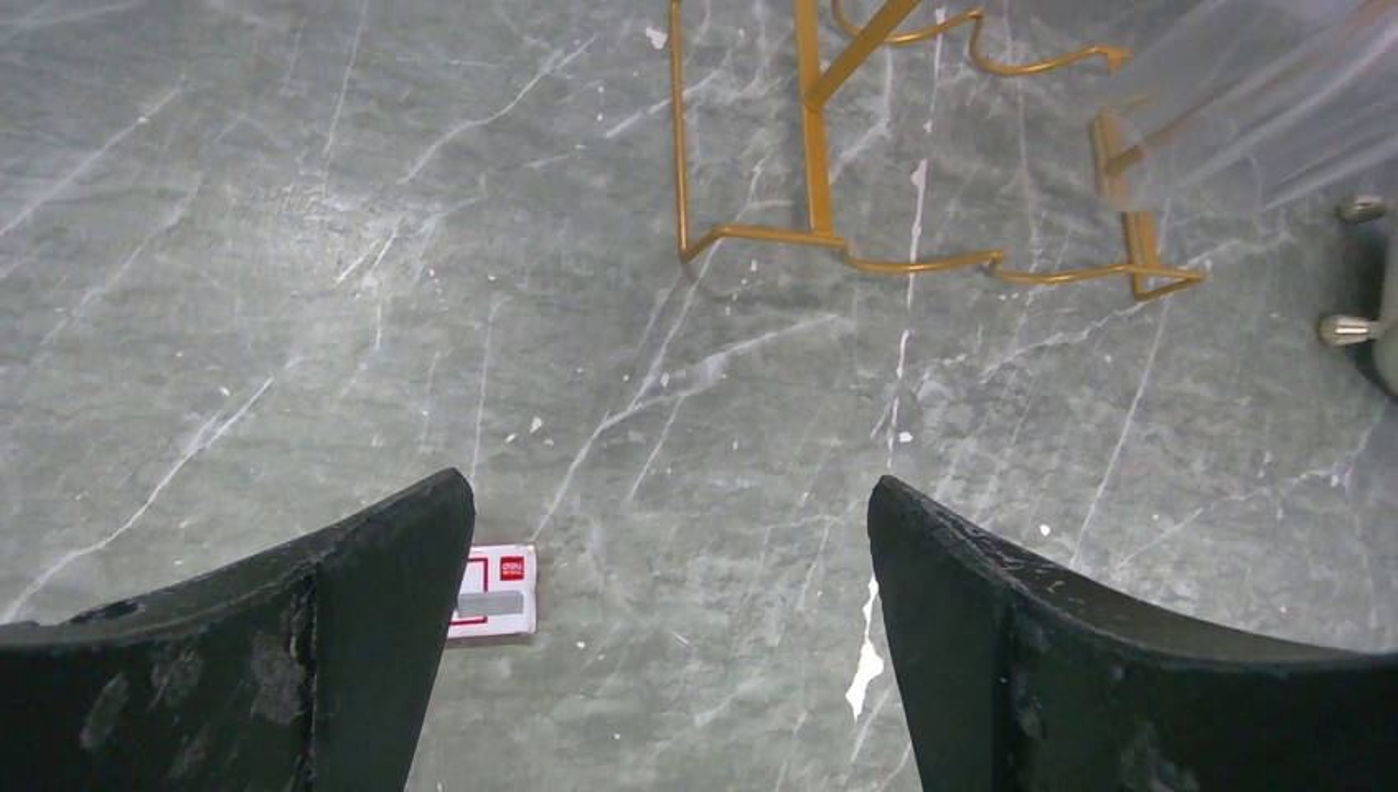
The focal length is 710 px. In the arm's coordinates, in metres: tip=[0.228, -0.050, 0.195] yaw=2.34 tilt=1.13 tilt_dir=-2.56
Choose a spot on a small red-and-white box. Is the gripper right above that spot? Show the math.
Small red-and-white box: at (492, 601)
Going straight down, the gripper lands at: (528, 515)
Error right in the image ≈ -0.016 m
Error up in the image ≈ -0.036 m
Image right, in the arm's axes = (cos(yaw), sin(yaw)) = (cos(2.34), sin(2.34)) = (-0.696, 0.718)
Image up, in the arm's axes = (-sin(yaw), cos(yaw)) = (-0.718, -0.696)
Move = error right * image right + error up * image up = -0.016 * (-0.696, 0.718) + (-0.036) * (-0.718, -0.696) = (0.037, 0.014) m
Goal = tip + move = (0.228, -0.050) + (0.037, 0.014) = (0.265, -0.036) m
Length of the move = sqrt(0.037^2 + 0.014^2) = 0.040 m
Lined up (within 0.02 m)? 0.040 >= 0.02, so no
